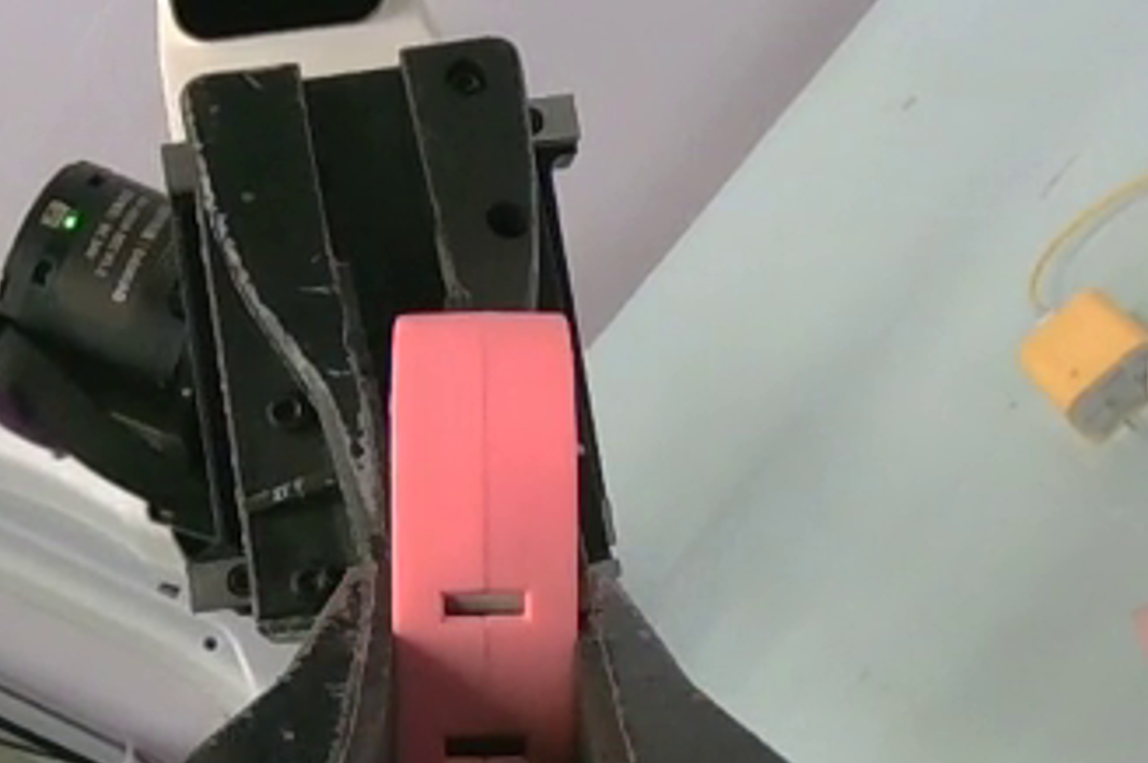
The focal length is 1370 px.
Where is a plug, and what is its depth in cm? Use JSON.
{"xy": [484, 649], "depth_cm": 11.9}
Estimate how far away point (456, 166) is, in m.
0.24
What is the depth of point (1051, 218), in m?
0.59
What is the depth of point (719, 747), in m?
0.09
